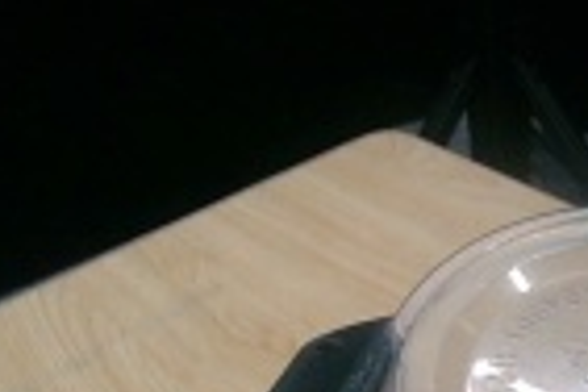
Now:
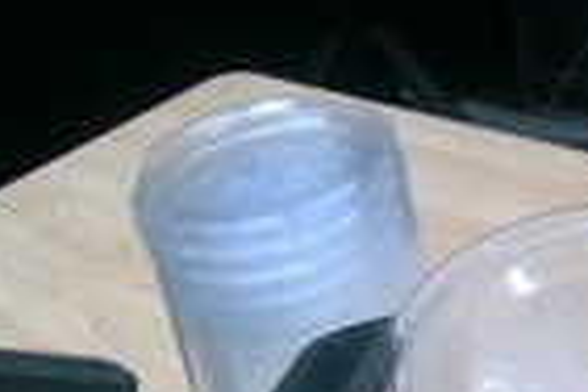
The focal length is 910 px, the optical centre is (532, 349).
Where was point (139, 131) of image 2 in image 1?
[291, 189]
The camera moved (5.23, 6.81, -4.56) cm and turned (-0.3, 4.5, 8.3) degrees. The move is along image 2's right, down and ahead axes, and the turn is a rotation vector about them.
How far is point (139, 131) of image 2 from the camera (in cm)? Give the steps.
Match in image 1: (291, 189)
Lens distortion: small
With the camera's turn undone = (291, 189) rotated by (0.3, -4.5, -8.3) degrees = (191, 223)
Shift in y = 223 - 131 = 92 px
Pixels from centre = 223 - 349 = -126 px
Depth = (focal length · move down - pixels from centre · move ahead) / shift = (910 · 6.81 - (-126) · (-4.56)) / 92 = (6197.1 - 574.56) / 92 = 5622.54 / 92 = 61.1 cm
